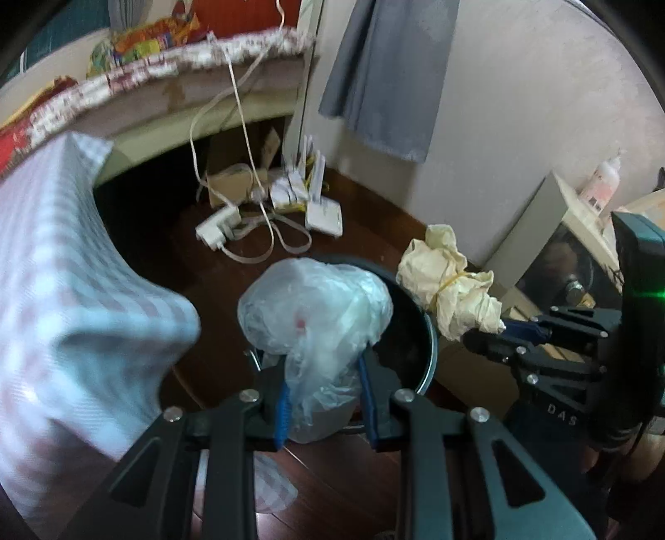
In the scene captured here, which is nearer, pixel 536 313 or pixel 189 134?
pixel 536 313

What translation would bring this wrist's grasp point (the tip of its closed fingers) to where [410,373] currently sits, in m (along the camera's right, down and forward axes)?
(0.121, 0.093, 0.204)

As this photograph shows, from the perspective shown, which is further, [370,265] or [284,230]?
[284,230]

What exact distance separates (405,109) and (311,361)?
0.512 meters

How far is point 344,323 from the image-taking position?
11.1 cm

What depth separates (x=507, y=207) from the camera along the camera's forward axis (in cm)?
52.3

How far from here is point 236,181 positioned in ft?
2.319

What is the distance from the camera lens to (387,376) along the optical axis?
9.2 centimetres

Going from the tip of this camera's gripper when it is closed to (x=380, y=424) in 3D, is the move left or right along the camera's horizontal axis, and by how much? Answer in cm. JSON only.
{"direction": "right", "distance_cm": 1.7}

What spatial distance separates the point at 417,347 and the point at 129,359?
337mm

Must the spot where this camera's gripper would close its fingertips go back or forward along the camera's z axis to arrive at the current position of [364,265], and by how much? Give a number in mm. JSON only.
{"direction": "forward", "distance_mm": 241}

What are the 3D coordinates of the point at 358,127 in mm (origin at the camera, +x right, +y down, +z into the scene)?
(75, -360, 506)

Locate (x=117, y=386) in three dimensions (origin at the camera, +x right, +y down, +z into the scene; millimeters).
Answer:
(-110, 55, 93)

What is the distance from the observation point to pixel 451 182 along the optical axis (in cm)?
60.3

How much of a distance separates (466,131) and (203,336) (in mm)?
800

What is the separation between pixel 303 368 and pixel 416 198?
2.413 feet

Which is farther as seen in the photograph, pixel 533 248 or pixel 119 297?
pixel 533 248

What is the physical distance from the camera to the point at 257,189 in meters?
0.732

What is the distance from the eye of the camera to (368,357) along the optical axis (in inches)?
4.14

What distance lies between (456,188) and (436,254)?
0.561 metres

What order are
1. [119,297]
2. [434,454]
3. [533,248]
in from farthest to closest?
[533,248] > [119,297] > [434,454]

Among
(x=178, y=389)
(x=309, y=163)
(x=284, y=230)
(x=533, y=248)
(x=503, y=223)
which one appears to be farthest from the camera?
(x=309, y=163)

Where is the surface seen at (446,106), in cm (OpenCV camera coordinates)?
(30.6, -44.9, 47.7)

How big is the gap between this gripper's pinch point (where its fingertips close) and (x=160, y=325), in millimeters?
106

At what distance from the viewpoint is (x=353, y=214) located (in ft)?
2.746

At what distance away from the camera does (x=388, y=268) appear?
0.719m

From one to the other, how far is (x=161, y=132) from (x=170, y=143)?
0.049 meters
